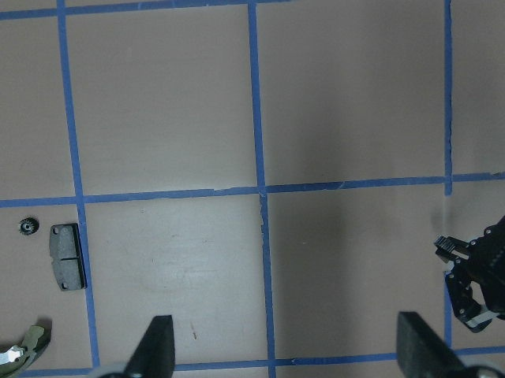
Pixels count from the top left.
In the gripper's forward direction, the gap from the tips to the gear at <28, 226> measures 32 centimeters.
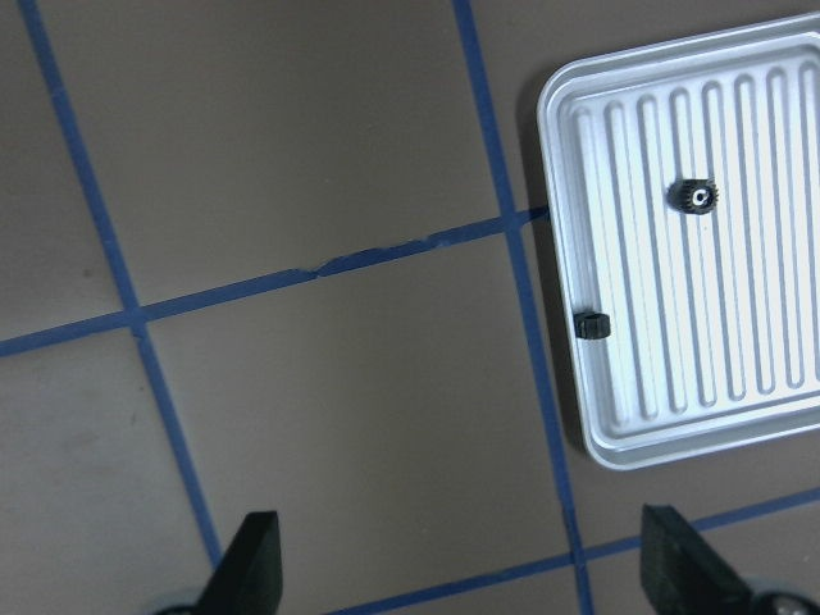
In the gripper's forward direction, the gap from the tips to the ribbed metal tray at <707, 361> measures 24 centimeters.
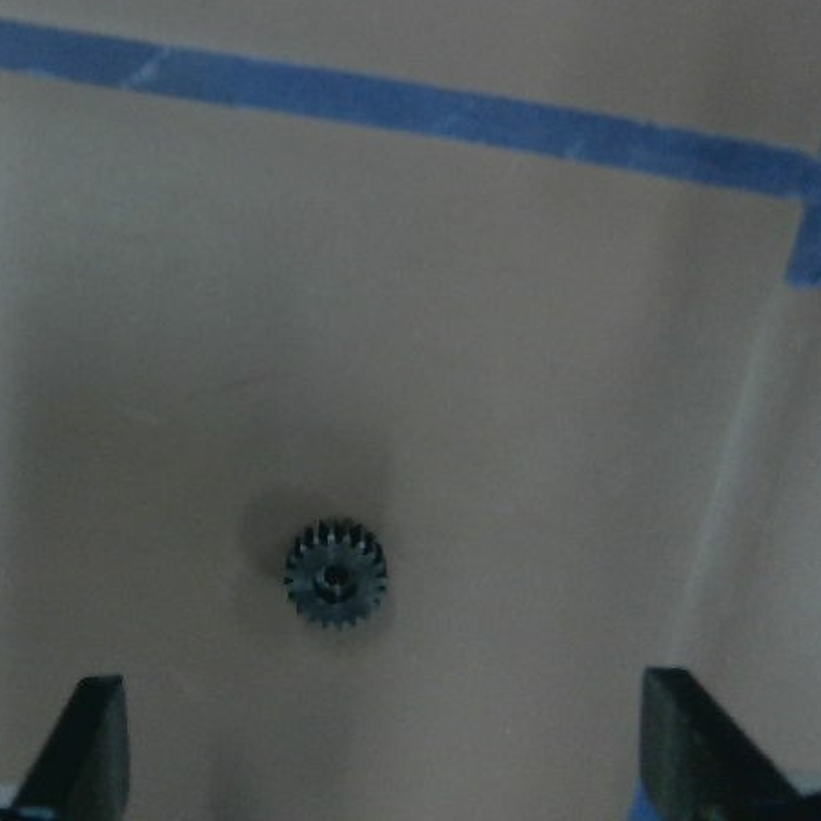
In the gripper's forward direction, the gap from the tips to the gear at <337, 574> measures 2 centimeters.
